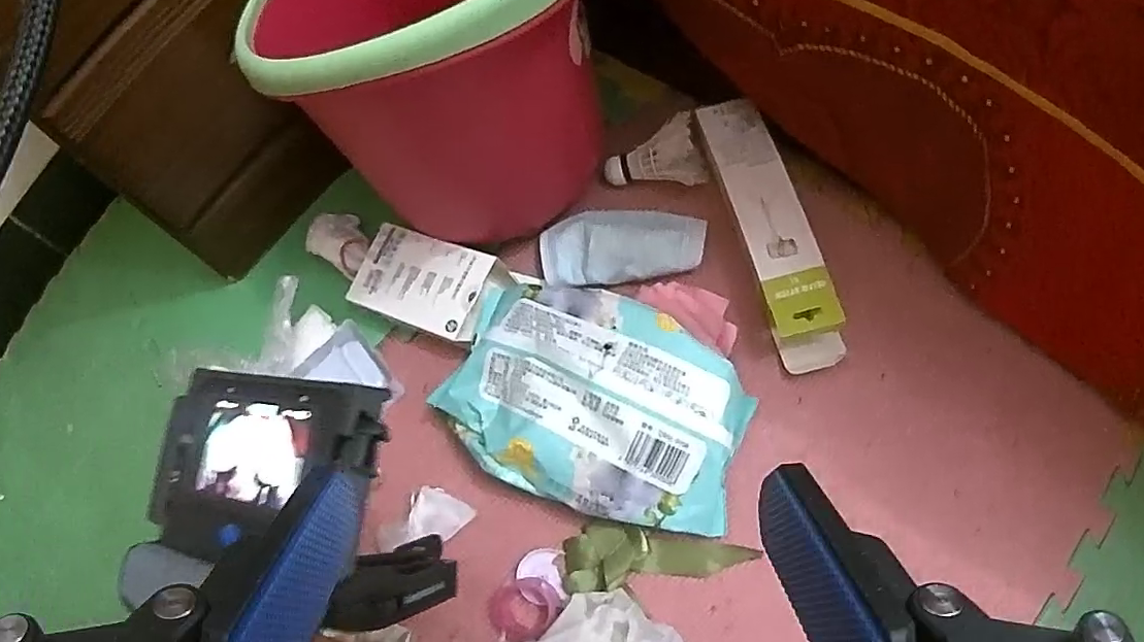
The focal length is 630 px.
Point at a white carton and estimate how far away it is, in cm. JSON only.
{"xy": [425, 282], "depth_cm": 49.9}
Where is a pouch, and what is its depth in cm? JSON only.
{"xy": [440, 514], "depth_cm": 43.2}
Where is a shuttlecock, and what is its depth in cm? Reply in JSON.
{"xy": [652, 164], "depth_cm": 49.9}
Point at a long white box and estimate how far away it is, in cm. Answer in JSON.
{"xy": [771, 241], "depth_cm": 43.7}
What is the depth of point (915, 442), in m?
0.390
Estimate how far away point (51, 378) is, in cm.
64.2
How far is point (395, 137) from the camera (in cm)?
38.4
